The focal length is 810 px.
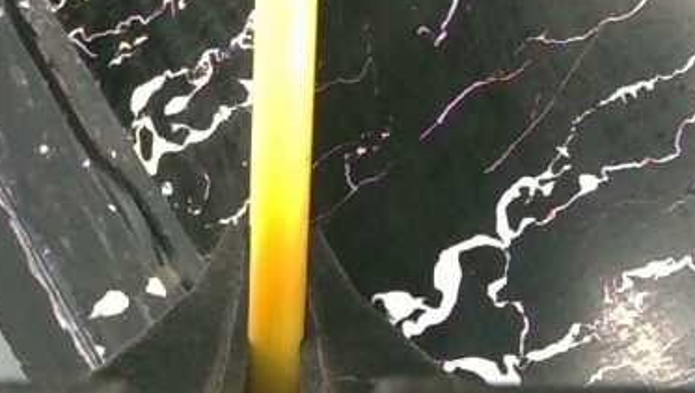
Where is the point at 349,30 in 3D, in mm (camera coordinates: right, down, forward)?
(0, -71, 340)

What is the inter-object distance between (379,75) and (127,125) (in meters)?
0.137

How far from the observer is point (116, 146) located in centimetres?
40.5

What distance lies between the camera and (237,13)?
0.359 metres

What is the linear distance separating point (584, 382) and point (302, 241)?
0.274m

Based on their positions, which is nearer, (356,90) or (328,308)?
(328,308)

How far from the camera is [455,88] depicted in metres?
0.328

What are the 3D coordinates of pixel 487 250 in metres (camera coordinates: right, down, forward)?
(0.056, 0.021, 0.338)

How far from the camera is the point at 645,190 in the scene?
0.309 meters

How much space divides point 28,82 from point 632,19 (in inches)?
11.82

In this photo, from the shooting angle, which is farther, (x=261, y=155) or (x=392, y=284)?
(x=392, y=284)

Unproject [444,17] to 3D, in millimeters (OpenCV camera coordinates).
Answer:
(38, -72, 323)

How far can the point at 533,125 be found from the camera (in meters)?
0.319

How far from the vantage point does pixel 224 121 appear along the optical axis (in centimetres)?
37.4

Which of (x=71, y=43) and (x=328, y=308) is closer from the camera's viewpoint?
(x=328, y=308)

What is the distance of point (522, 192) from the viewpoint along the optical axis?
0.327 m

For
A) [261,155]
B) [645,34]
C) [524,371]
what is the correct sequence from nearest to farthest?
[261,155] < [645,34] < [524,371]

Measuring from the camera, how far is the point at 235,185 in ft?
1.244

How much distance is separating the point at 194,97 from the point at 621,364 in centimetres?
21.7

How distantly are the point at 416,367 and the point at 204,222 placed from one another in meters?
0.315

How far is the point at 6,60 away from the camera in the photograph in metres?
0.422

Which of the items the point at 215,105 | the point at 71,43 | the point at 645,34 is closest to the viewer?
the point at 645,34

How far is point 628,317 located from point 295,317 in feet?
0.849
